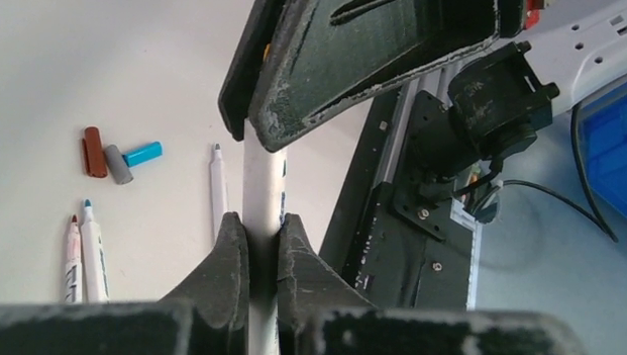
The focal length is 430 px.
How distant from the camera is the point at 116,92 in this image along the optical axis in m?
0.35

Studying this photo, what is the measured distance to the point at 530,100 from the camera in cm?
38.4

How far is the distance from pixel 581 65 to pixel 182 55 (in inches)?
13.66

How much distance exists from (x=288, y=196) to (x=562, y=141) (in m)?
0.51

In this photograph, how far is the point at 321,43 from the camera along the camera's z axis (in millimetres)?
112

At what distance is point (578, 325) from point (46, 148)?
0.56m

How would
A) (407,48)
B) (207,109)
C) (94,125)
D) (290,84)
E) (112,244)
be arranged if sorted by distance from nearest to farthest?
(290,84)
(407,48)
(112,244)
(94,125)
(207,109)

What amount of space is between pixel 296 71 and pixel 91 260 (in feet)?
0.78

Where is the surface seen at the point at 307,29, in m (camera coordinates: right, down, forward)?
(-0.002, -0.036, 0.107)

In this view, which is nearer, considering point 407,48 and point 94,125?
point 407,48

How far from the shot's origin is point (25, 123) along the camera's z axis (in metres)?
0.30

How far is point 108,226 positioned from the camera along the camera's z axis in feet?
0.99

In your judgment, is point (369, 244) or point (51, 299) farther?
point (369, 244)

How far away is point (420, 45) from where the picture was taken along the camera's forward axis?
135mm

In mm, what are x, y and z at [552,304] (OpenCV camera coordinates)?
(263, 141, 506)

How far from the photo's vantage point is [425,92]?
0.55 metres

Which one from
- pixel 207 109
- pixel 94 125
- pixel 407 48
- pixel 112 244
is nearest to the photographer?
pixel 407 48

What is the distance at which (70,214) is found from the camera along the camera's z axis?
292 mm

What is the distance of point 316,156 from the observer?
1.434 ft

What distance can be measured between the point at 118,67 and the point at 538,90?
363 millimetres

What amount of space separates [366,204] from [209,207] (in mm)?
165

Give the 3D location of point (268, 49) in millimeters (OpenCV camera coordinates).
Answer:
(-12, -33, 110)

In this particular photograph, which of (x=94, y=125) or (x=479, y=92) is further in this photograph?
(x=479, y=92)
